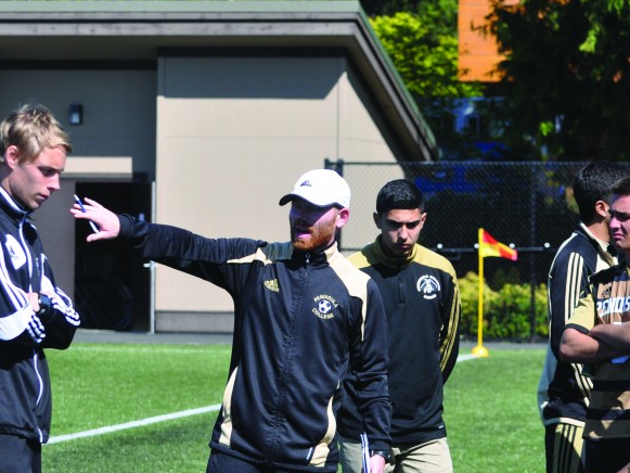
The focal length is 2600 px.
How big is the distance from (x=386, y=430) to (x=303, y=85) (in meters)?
37.9

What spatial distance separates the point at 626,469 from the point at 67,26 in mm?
37547

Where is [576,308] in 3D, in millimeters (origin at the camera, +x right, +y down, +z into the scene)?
(1018, 281, 10089)

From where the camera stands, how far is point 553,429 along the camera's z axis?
1135 cm

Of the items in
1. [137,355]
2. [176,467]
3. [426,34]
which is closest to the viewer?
[176,467]

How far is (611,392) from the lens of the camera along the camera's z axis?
996cm

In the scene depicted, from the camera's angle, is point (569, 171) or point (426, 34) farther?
point (426, 34)

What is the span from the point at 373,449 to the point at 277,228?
1475 inches

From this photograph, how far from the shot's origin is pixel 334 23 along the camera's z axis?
46.1 meters

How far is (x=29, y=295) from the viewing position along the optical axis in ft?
26.8

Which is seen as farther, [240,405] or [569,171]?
[569,171]

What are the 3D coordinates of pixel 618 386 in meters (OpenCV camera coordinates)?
(1.16, 0.58, 9.93)

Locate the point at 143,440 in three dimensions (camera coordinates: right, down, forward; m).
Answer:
(-1.52, 1.81, 23.04)

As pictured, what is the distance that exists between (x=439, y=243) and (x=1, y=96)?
29.2ft

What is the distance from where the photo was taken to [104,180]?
49903 mm

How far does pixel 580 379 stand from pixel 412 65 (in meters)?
64.2

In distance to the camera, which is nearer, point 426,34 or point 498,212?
point 498,212

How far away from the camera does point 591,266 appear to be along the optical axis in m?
10.5

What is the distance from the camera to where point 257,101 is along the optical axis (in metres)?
47.5

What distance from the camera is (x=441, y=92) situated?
2947 inches

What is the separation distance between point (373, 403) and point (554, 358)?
81.9 inches

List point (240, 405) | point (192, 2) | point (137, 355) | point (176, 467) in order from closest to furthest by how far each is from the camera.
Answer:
1. point (240, 405)
2. point (176, 467)
3. point (137, 355)
4. point (192, 2)

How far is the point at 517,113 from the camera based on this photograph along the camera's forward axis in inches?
2381
